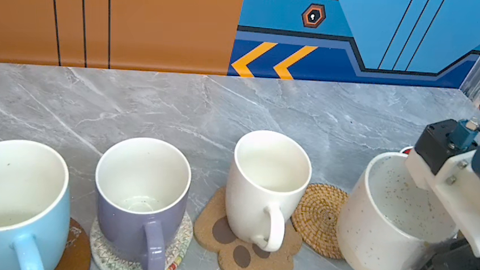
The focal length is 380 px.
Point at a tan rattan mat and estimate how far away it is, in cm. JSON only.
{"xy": [320, 220], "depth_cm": 48.8}
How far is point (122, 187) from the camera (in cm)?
40.9
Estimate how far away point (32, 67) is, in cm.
56.1
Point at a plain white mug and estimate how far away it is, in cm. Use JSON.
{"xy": [265, 194], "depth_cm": 36.1}
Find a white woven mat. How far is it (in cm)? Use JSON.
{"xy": [114, 264], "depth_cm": 38.1}
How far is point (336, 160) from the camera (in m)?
0.583
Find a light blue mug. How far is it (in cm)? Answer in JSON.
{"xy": [7, 212], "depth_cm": 34.6}
